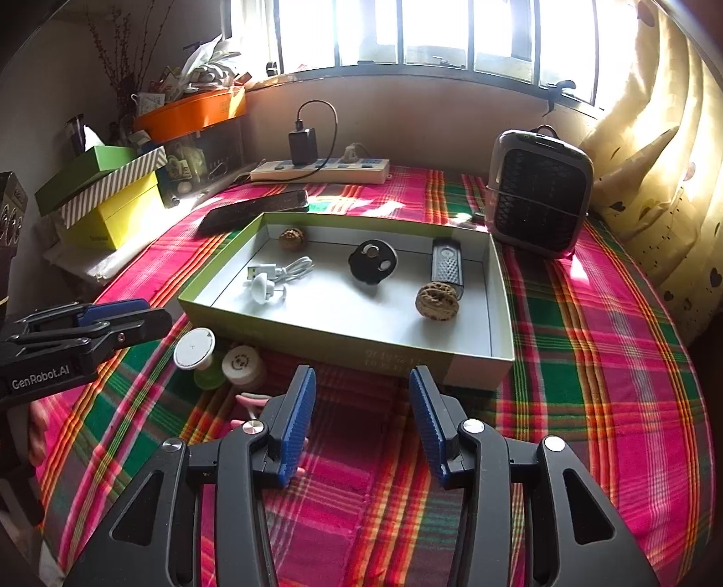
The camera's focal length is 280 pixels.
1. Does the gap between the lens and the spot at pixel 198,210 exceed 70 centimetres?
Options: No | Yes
No
